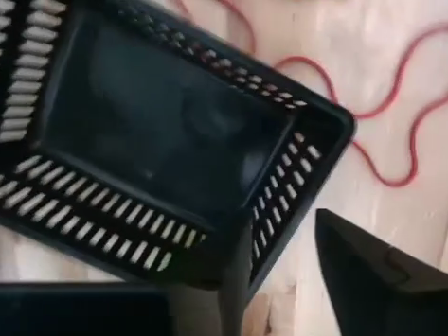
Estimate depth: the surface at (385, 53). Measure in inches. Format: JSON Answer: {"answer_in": 5.9}
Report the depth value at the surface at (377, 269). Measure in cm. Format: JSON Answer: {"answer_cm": 6.1}
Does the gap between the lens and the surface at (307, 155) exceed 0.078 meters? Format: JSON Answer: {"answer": true}
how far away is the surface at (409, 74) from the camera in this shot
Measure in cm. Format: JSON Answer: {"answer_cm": 15.1}
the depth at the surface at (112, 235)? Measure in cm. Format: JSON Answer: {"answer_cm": 15.6}
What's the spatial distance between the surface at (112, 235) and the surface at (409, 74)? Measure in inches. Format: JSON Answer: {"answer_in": 6.8}
